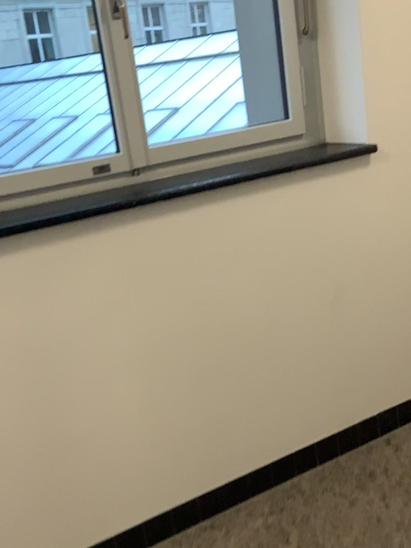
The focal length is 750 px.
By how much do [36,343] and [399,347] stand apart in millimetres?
1414

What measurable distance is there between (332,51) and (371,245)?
69cm

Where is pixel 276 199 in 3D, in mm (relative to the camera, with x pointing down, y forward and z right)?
(-241, 2419, 231)

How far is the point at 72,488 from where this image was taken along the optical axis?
2.23 metres

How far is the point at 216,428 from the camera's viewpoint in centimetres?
246

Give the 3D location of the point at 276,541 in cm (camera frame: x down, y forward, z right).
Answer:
(82, 232, 22)

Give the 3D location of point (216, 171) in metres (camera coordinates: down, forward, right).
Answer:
(-0.34, 2.45, 0.04)

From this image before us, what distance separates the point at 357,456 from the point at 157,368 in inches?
34.8

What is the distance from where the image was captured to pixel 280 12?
2533 mm

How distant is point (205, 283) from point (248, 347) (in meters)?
0.28

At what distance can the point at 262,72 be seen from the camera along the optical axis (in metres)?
2.67

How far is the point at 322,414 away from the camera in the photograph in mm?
2689

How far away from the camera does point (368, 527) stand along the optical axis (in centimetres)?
233

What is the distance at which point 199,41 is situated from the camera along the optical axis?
4.59 metres

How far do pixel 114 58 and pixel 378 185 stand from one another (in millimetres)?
1024

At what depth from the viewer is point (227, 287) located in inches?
93.9

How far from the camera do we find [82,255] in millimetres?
2117

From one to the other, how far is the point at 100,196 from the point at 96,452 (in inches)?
30.0
